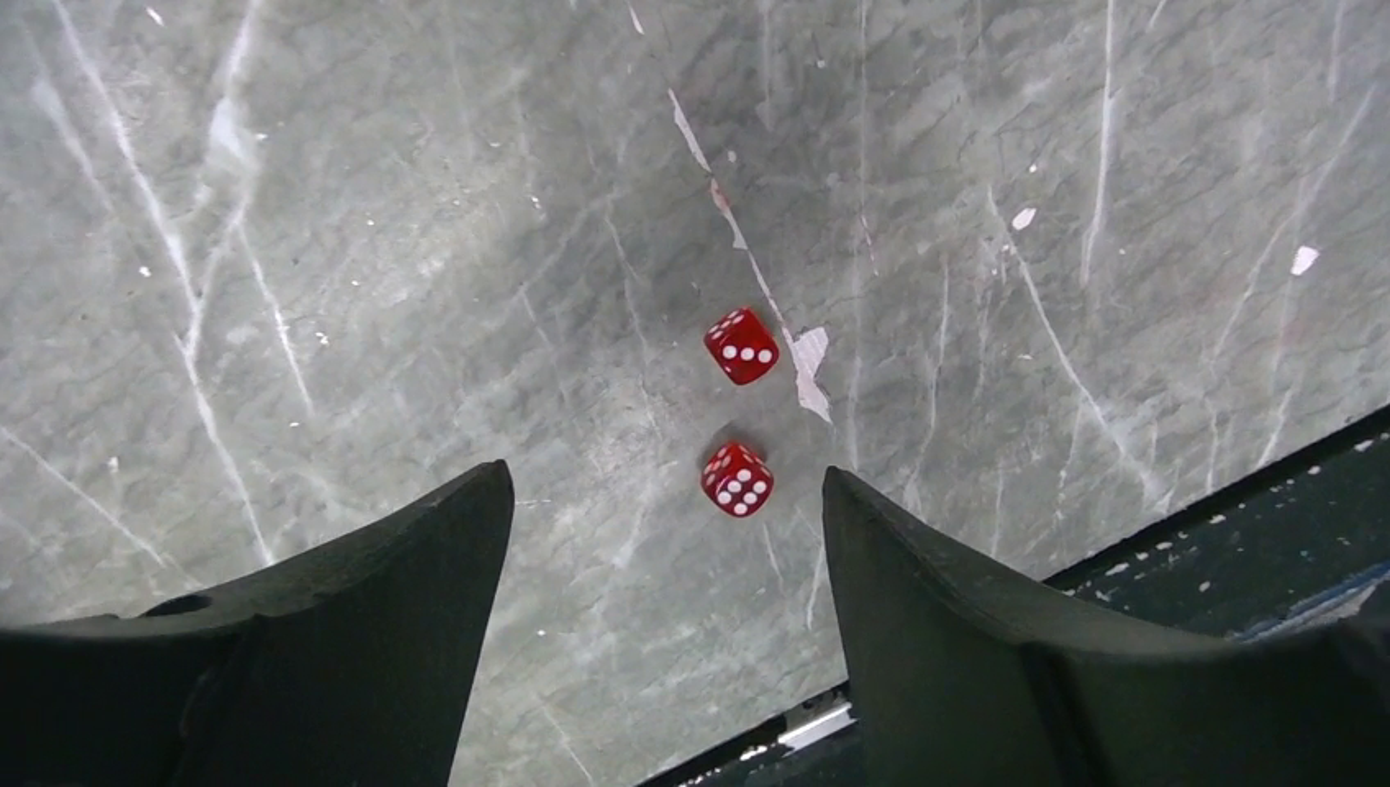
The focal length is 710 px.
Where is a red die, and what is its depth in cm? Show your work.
Location: (740, 343)
Edge pixels: (722, 320), (763, 372)
Apparent span = sqrt((763 - 722)**2 + (372 - 320)**2) = 66 px
True span ~ 2.0 cm
Distance = focal length * true span / apparent span = 710 * 2.0 / 66 = 21.5 cm
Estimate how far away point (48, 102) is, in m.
0.184
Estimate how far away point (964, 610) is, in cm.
7.6
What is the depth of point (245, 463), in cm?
22.0
